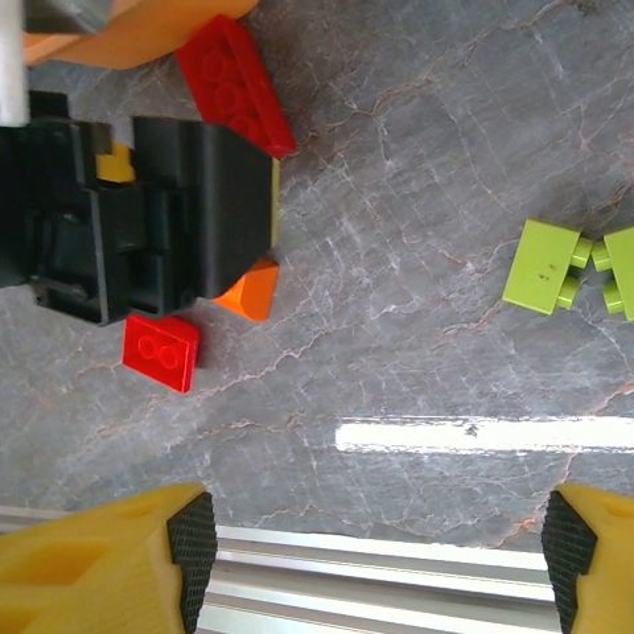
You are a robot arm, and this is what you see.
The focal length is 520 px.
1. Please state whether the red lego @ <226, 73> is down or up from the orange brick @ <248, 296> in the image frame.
up
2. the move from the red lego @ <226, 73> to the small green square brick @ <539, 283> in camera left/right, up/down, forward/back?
right 128 mm, then down 99 mm, then back 47 mm
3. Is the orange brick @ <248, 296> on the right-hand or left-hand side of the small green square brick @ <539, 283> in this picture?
left
